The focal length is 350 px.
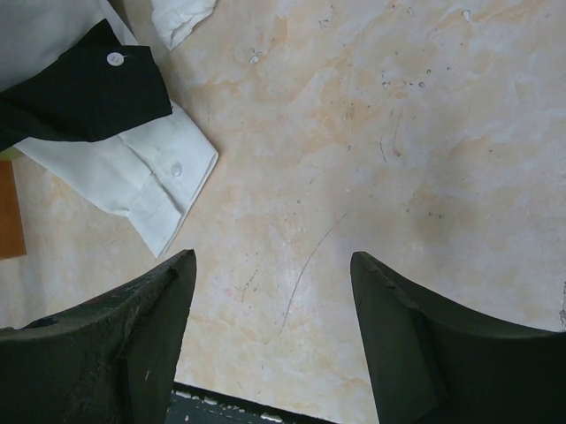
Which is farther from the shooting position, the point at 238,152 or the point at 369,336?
the point at 238,152

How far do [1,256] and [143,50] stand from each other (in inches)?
14.28

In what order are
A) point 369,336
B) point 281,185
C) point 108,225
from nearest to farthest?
point 369,336
point 281,185
point 108,225

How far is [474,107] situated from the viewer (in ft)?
0.604

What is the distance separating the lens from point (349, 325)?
230mm

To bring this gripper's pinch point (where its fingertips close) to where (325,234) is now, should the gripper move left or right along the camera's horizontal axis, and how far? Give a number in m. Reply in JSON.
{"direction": "right", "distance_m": 0.032}

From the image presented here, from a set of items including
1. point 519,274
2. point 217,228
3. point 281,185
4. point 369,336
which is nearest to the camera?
point 369,336

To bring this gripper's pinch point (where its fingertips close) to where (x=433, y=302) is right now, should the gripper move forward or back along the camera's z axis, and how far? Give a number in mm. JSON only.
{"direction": "back", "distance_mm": 57}

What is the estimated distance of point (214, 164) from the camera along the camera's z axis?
276 millimetres

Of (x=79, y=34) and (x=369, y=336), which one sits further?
(x=79, y=34)

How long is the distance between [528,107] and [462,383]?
0.545 feet

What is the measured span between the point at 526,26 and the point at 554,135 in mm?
56

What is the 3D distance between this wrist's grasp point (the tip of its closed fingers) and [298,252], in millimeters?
99

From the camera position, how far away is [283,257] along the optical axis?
253 millimetres

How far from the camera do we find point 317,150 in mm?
233

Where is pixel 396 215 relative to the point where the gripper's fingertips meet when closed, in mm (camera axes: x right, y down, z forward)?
(73, -20, 60)

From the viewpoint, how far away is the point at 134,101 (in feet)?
0.819

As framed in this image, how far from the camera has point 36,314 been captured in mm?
466

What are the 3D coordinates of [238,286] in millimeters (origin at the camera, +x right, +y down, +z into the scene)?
(-36, 57, 277)

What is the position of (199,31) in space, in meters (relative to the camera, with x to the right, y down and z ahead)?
(-0.068, -0.149, 0.279)

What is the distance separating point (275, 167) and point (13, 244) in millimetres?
416

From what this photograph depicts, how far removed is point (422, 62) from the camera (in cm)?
19.6

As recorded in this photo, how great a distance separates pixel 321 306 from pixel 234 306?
0.257 ft

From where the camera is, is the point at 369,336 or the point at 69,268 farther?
the point at 69,268

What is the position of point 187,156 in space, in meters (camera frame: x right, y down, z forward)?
(-0.079, -0.049, 0.289)

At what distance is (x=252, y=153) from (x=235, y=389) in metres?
0.195

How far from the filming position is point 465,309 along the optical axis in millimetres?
88
